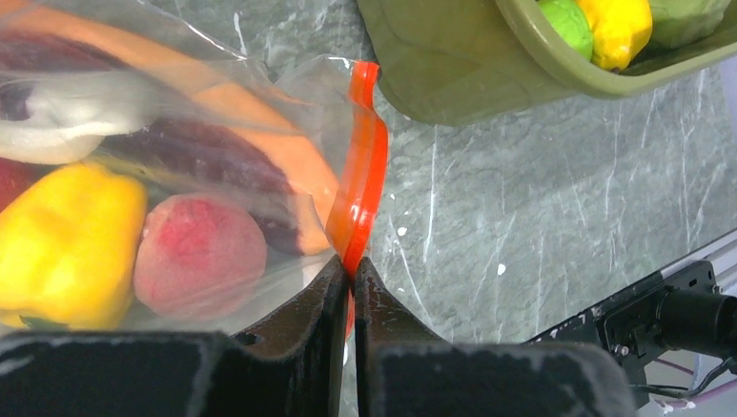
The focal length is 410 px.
Operator: How far back from the lens is the point at (156,283) in inches? Answer in a sentence.
Robot: The range from the camera to the point at (156,283) is 8.6 inches.
Operator: does the point at (92,320) exceed 5 inches in distance from the camera
Robot: Yep.
Operator: checking depth order, the point at (517,305) or the point at (649,87) nearer the camera? Answer in a sentence.
Robot: In this photo, of the point at (517,305) and the point at (649,87), the one closer to the camera is the point at (649,87).
Operator: Work out how far the point at (364,19) is from the camera's viewpoint. (Unit: inches) Answer in a sentence.
Robot: The estimated depth of the point at (364,19) from the camera is 12.1 inches.
Operator: Tell me the distance from the viewpoint to the point at (665,302). (Unit: inches) Tell me briefly.
Robot: The point at (665,302) is at a depth of 17.1 inches.
Operator: What is the distance between the camera and the point at (734,89) in inches? Answer in a sentence.
Robot: From where the picture was taken, the point at (734,89) is about 21.7 inches away.
